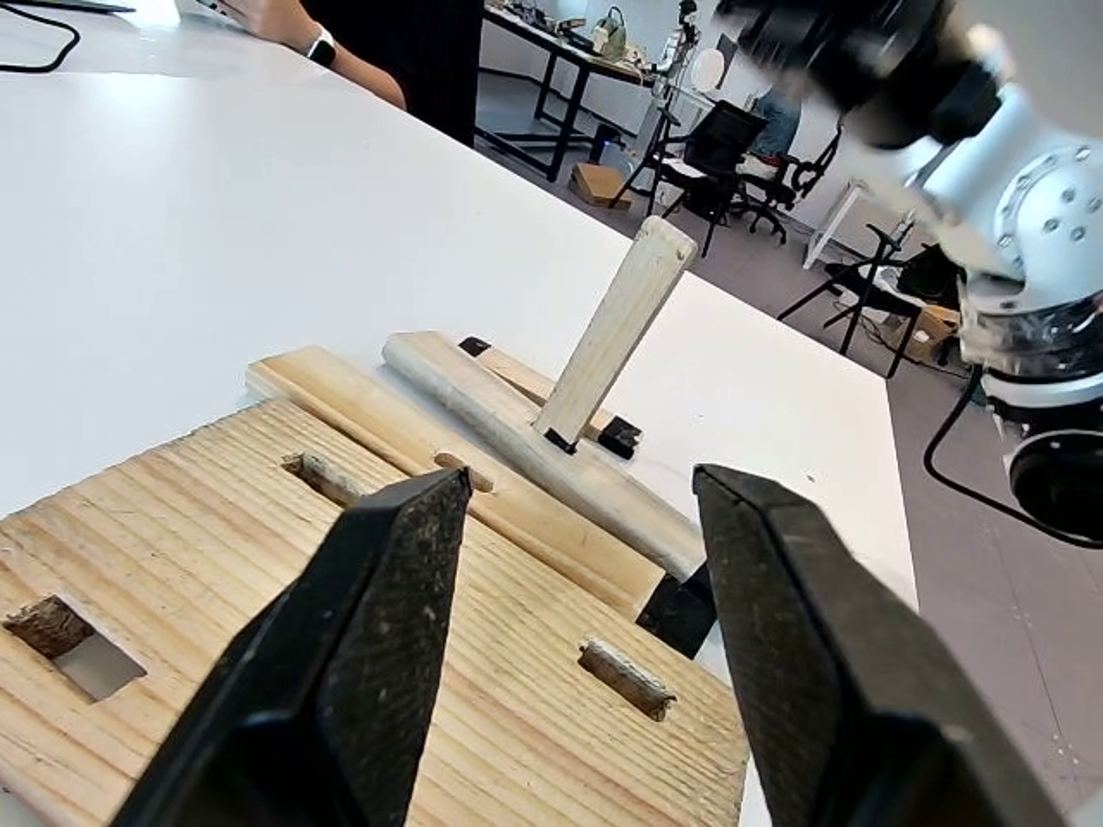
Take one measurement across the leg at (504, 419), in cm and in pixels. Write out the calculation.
Actual size ~ 20.8 cm
Endpoints: (392, 336), (699, 564)
Apparent size = sqrt((699 - 392)**2 + (564 - 336)**2) = 382 px
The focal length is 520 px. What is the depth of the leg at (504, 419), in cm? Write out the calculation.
Depth = focal length * actual size / apparent size = 520 * 20.8 / 382 = 28.3 cm
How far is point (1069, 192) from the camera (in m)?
0.215
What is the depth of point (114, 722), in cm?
12.6
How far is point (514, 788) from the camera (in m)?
0.147
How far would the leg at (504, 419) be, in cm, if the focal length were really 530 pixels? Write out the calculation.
Depth = focal length * actual size / apparent size = 530 * 20.8 / 382 = 28.9 cm
